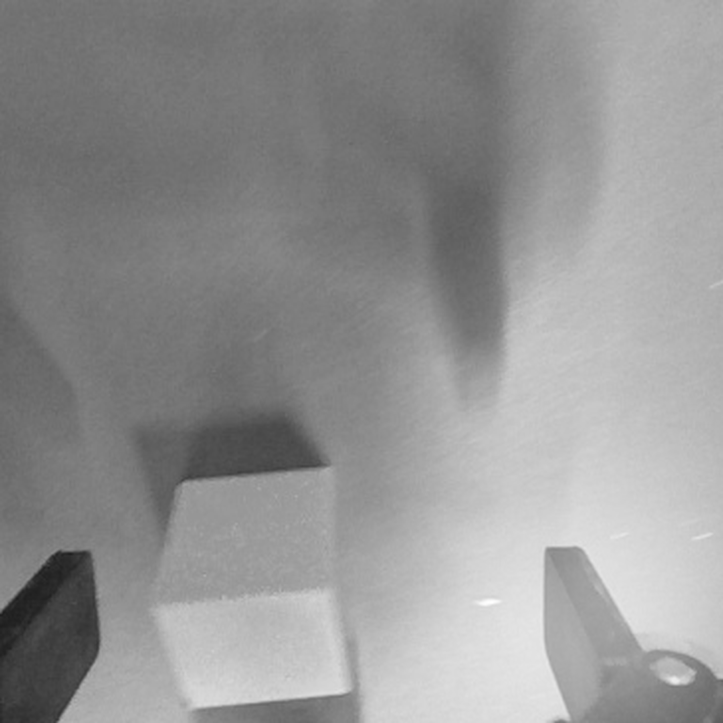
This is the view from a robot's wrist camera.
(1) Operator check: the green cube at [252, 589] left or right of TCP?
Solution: left
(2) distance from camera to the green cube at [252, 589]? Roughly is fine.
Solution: 14 cm
